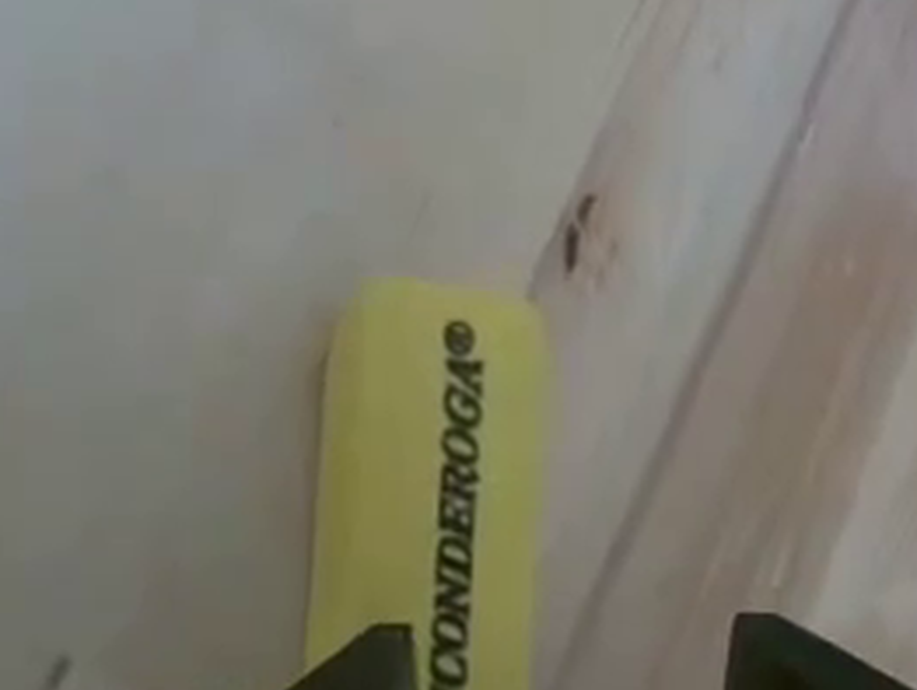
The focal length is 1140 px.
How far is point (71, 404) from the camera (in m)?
0.11
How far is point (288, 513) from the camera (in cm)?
11.8
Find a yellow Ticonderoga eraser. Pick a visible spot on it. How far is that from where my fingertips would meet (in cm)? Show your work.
Where the fingertips would meet: at (585, 668), depth ≈ 11.0 cm
Yellow Ticonderoga eraser: at (439, 369), depth ≈ 11.9 cm
Forward = object depth − fingertip depth = 11.9 − 11.0 = 0.9 cm
Right of the fingertips ≈ -1.4 cm
Down from the fingertips ≈ -3.0 cm
Straight-line distance = √(forward² + right² + down²) = √(0.9² + (-1.4)² + (-3.0)²) = 3.4 cm
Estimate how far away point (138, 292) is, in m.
0.11
